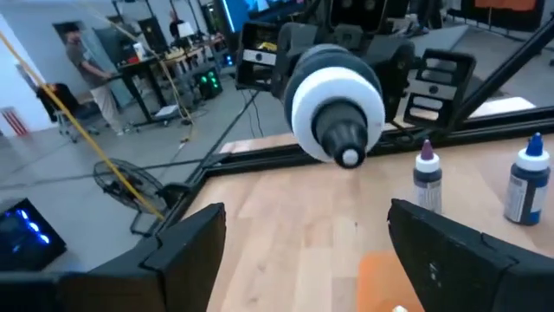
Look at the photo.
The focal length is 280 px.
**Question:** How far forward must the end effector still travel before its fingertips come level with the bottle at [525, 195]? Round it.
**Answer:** 0.20 m.

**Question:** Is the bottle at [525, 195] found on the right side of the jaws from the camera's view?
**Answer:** Yes.

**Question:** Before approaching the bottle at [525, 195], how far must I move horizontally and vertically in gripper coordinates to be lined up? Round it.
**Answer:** 0.29 m to the right, 0.10 m down.

